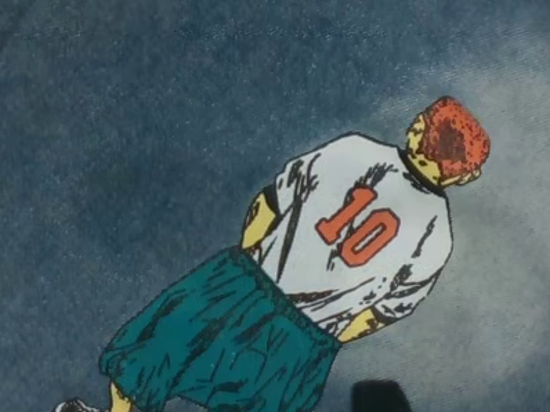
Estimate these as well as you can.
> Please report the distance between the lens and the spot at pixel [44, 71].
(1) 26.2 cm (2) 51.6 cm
1
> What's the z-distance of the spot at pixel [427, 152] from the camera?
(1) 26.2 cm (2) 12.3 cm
1
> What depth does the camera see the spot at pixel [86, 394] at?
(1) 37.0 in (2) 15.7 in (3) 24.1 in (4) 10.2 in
4
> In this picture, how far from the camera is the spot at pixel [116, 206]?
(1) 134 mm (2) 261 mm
2
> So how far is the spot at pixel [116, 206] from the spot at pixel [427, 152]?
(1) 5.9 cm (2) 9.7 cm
2
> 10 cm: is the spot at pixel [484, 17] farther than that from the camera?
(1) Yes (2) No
1
